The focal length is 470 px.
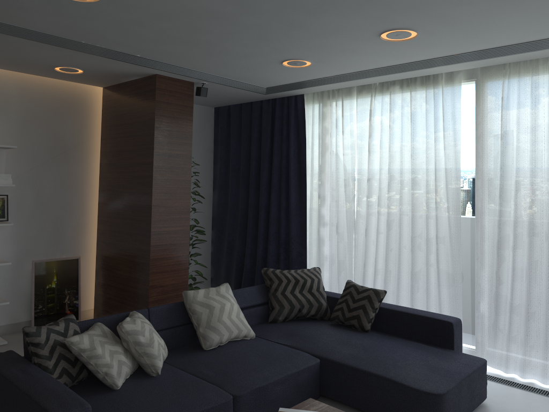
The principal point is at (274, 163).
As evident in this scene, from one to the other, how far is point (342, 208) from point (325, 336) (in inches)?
66.4

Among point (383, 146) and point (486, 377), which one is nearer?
point (486, 377)

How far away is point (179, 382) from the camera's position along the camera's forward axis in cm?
283

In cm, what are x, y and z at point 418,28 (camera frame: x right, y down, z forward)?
(96, -89, 313)

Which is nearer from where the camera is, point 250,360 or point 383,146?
point 250,360

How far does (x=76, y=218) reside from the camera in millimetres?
5138

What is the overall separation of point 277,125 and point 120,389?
355cm

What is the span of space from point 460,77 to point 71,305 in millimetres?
4533

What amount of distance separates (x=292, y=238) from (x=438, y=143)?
1.96 metres

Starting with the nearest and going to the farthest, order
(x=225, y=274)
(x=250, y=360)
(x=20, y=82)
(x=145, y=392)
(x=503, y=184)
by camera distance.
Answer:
(x=145, y=392), (x=250, y=360), (x=503, y=184), (x=20, y=82), (x=225, y=274)

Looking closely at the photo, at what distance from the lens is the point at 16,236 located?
4.69m

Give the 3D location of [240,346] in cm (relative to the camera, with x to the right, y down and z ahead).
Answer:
(-24, 133, 344)

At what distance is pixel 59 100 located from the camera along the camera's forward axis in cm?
502

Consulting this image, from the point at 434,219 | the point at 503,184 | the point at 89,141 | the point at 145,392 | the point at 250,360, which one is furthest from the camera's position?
the point at 89,141

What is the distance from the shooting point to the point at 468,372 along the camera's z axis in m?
3.12

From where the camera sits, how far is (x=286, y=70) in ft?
14.2

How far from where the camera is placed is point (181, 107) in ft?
15.6

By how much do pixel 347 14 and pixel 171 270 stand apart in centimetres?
299

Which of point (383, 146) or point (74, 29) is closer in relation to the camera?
point (74, 29)

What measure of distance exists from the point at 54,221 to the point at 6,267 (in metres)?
0.61

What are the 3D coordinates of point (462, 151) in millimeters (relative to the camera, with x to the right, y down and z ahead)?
(1727, -116, 4340)

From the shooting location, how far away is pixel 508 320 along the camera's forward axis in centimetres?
386

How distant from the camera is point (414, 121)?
452cm
